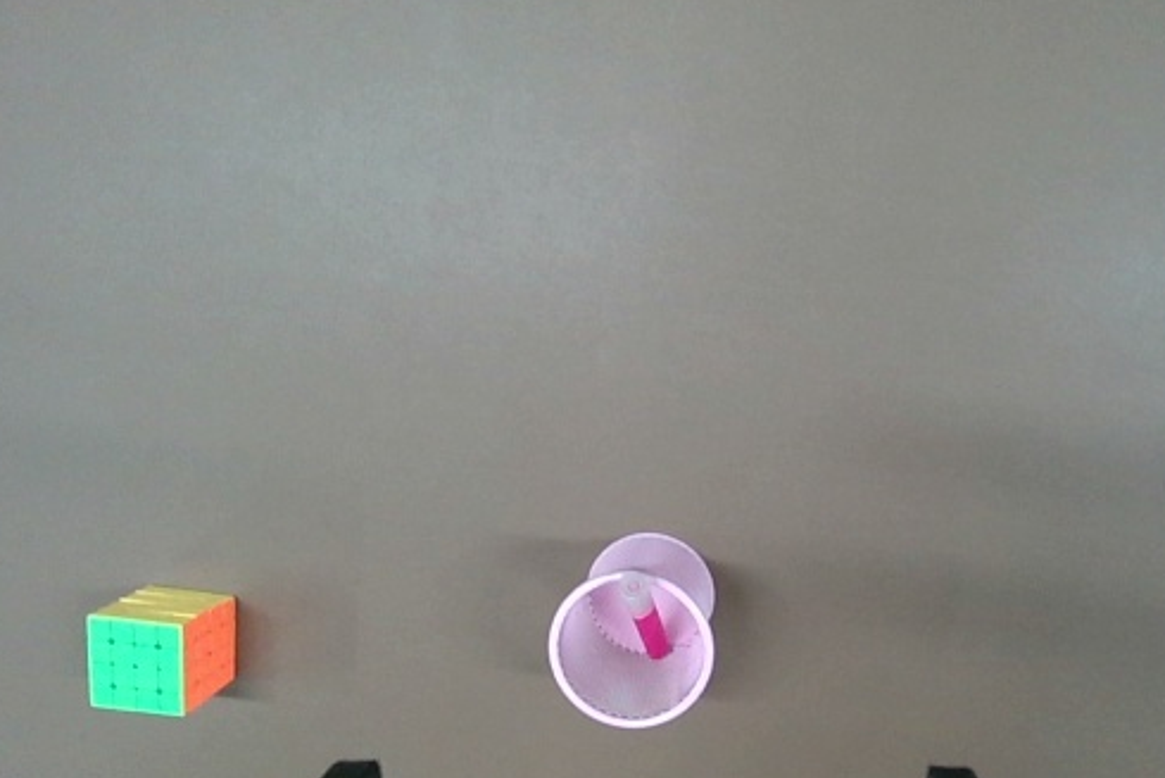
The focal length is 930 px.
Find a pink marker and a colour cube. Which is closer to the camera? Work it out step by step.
Pink marker: at (635, 588), depth ≈ 48.0 cm
Colour cube: at (160, 643), depth ≈ 55.3 cm
Depths: 48.0 < 55.3
Closer: pink marker
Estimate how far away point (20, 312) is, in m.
0.58
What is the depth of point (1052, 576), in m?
0.58
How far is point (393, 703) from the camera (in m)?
0.62
